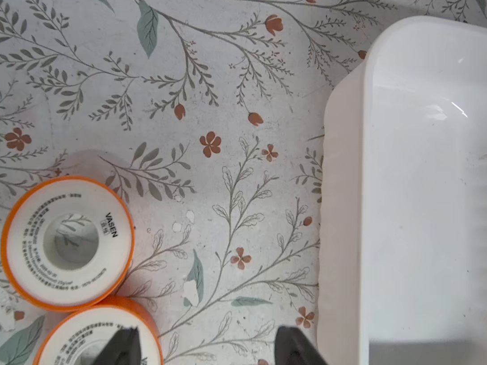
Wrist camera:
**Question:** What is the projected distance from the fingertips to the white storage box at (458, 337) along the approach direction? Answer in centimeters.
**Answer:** 8.6 cm

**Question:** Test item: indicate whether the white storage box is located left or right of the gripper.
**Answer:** right

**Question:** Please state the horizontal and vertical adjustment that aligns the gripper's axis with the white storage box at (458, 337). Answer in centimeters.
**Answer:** 18.1 cm to the right and 11.6 cm down

